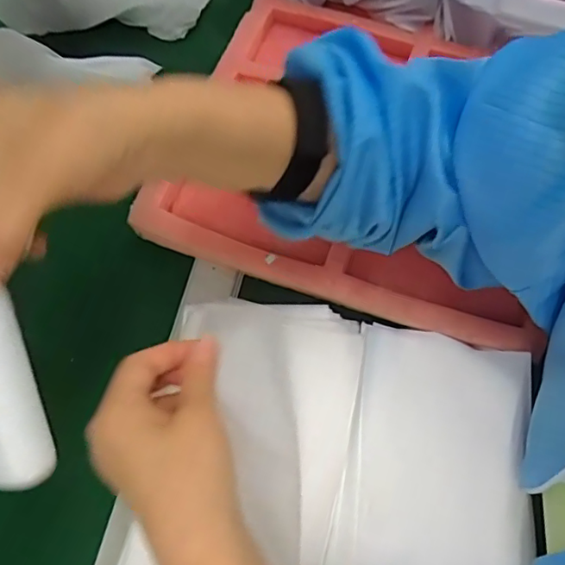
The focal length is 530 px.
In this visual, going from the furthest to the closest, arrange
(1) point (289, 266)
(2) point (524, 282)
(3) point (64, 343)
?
(3) point (64, 343)
(1) point (289, 266)
(2) point (524, 282)

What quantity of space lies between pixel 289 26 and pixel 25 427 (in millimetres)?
418

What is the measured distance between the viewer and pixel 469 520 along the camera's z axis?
335mm

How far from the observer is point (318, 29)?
50.1 centimetres

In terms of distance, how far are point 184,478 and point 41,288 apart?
0.30m

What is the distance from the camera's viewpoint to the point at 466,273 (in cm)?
36.6

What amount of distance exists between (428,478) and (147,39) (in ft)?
1.59

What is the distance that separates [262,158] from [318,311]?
0.14 m

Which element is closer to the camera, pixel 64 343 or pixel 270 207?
pixel 270 207

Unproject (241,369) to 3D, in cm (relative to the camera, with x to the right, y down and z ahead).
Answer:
(-2.3, 5.5, 33.2)

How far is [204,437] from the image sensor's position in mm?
268

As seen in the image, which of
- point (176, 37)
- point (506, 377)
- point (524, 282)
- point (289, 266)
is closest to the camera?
point (524, 282)

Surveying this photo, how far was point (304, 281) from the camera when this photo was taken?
40.7 centimetres

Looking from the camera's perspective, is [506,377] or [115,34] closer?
[506,377]

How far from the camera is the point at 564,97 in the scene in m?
0.25

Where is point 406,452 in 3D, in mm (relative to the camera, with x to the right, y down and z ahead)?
(88, 119, 356)

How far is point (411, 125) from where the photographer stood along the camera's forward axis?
0.31m

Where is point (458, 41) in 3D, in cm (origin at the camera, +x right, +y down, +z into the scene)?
(16.1, -21.7, 46.9)

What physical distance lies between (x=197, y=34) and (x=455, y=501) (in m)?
0.49

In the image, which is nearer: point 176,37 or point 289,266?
point 289,266

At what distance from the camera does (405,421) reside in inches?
14.28

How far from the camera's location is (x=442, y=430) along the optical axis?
14.10 inches

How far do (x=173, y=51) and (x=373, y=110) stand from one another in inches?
12.78
